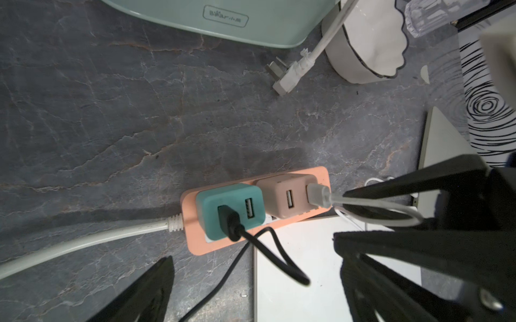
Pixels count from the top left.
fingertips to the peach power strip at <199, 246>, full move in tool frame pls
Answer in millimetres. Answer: 46 mm left; 35 mm down; 40 mm forward
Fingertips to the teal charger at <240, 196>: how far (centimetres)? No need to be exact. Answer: 4 cm
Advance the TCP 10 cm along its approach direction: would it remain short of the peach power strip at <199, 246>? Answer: No
